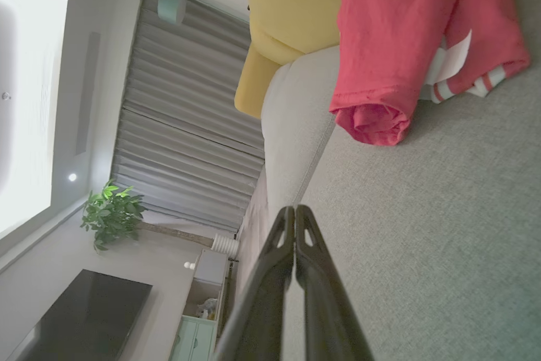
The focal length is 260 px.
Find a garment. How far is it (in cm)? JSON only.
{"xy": [397, 52], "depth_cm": 17.4}
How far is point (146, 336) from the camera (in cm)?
231.0
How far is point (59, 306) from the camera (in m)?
2.179
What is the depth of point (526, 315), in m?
0.106
